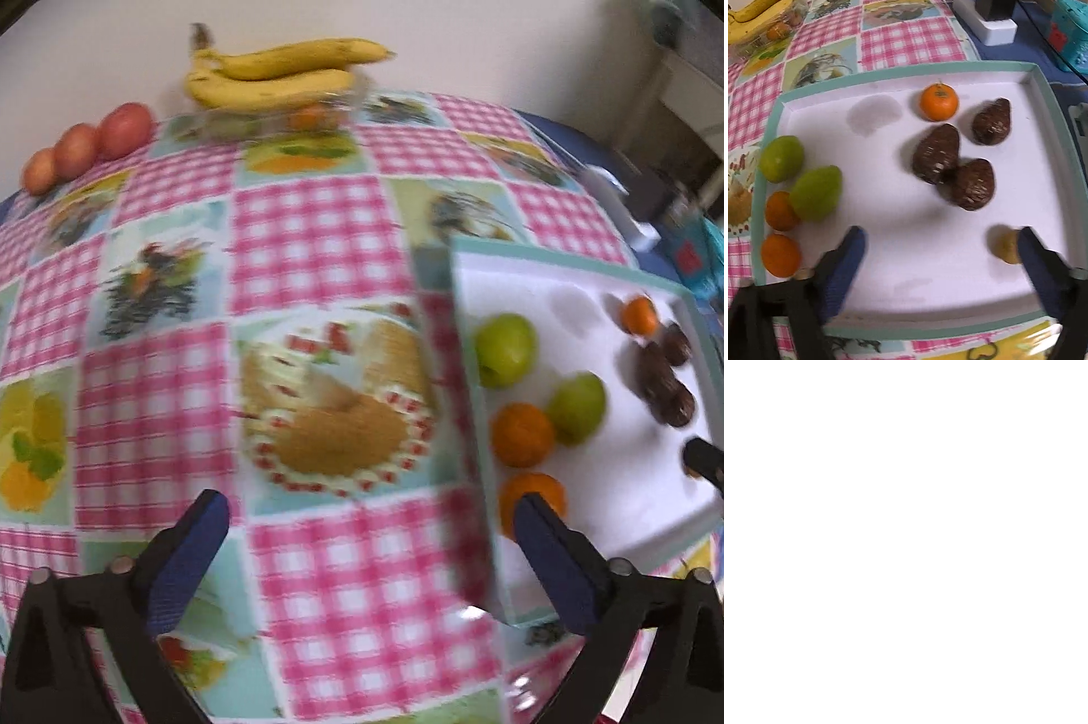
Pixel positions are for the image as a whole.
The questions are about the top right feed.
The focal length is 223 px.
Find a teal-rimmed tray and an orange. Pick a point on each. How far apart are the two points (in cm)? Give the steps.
Teal-rimmed tray: pixel (1077, 175), depth ≈ 16.0 cm
Orange: pixel (939, 101), depth ≈ 17.9 cm
Gap in the image plane ≈ 13.1 cm
Depth gap = 17.9 − 16.0 = 1.9 cm
Straight-line distance = √(gap in the image plane² + depth gap²) = √(13.1² + 1.9²) = 13.2 cm
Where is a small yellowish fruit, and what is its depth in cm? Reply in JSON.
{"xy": [1003, 245], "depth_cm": 15.5}
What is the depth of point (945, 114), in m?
0.186
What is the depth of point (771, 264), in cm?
12.9
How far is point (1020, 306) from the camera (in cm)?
14.5
